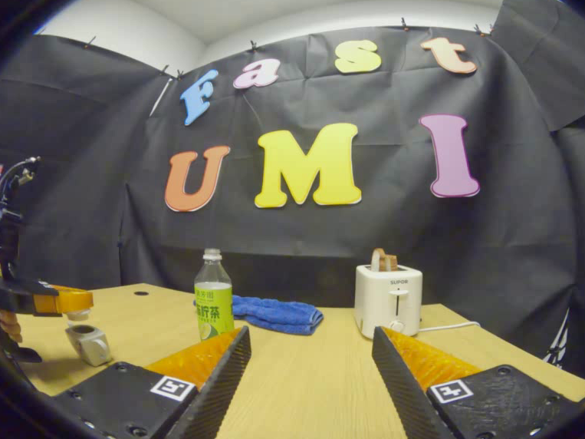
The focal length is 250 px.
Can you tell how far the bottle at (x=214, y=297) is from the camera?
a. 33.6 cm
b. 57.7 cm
a. 33.6 cm
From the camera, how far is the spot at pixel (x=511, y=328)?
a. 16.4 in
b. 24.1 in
a. 16.4 in
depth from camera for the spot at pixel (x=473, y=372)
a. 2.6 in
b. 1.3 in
a. 2.6 in
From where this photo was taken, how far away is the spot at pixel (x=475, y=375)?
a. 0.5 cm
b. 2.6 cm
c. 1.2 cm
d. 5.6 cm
d. 5.6 cm
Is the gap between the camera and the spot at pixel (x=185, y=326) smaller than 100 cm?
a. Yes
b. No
a. Yes
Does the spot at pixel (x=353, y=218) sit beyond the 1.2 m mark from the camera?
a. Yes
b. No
b. No
